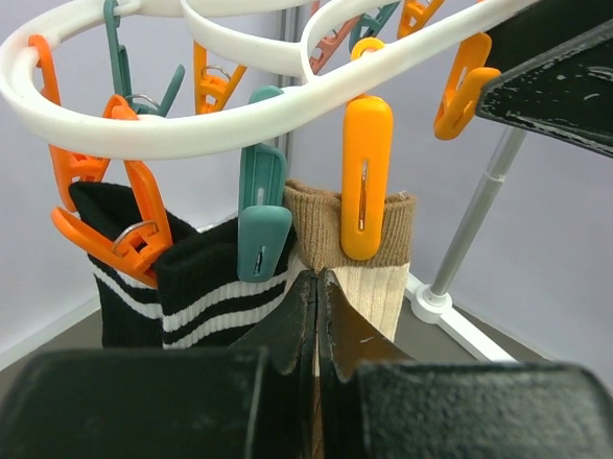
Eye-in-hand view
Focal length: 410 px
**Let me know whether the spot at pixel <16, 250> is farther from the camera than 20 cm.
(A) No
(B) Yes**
B

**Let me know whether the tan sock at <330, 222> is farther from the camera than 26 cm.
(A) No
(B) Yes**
A

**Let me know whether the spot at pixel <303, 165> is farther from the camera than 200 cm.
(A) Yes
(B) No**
B

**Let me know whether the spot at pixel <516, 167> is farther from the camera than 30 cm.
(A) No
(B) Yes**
B

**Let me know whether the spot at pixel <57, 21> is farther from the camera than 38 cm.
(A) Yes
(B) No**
B

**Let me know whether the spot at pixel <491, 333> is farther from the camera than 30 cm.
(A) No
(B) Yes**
B

